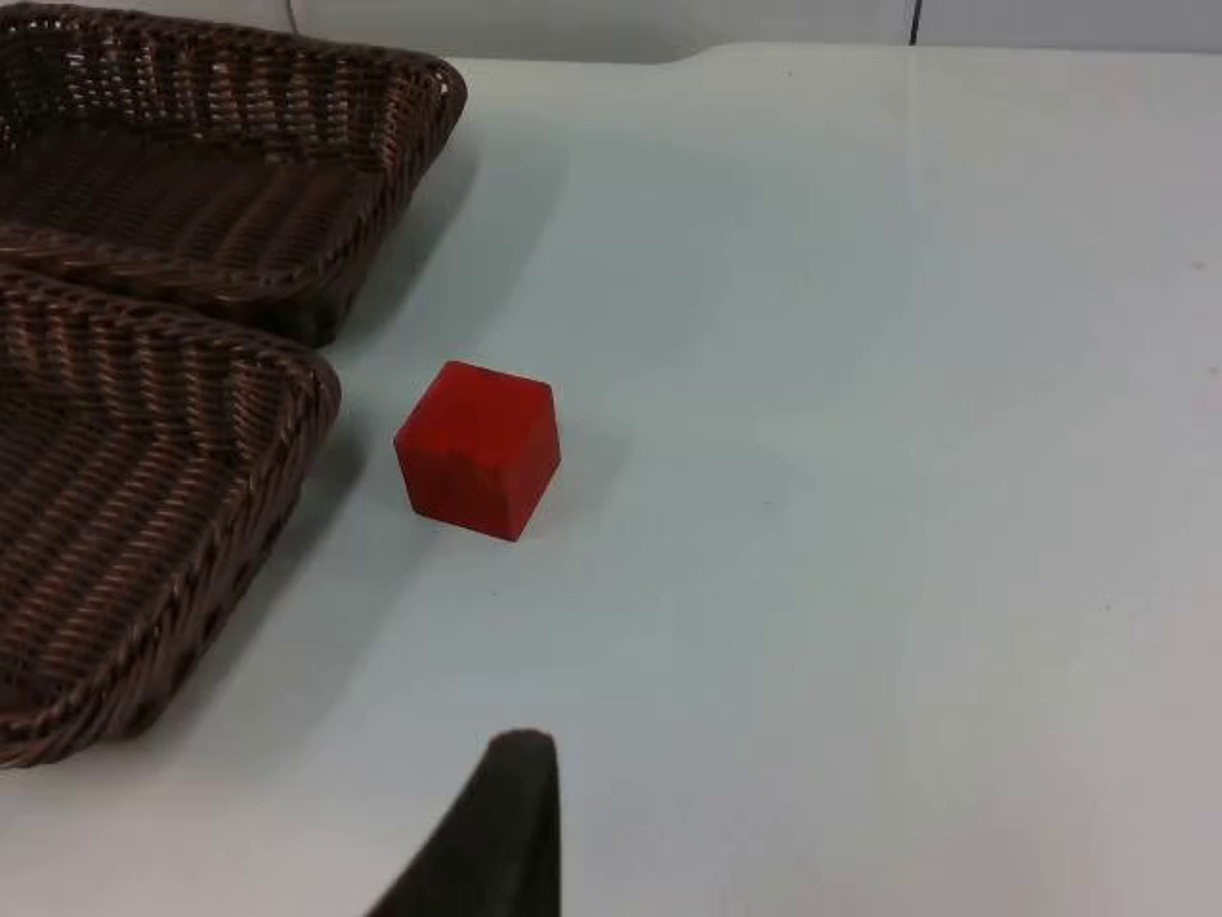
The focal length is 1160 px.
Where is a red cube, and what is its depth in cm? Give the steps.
Position in the image: (478, 447)
Endpoints: (456, 524), (500, 372)
Size in pixels = sqrt((500 - 456)^2 + (524 - 372)^2) = 158 px
Actual size ≈ 6.7 cm
Distance from the camera = focal length * actual size / size in pixels = 1160 * 6.7 / 158 = 49.2 cm
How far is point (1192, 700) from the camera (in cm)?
42.7
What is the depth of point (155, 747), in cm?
43.4
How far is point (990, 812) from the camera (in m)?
0.403
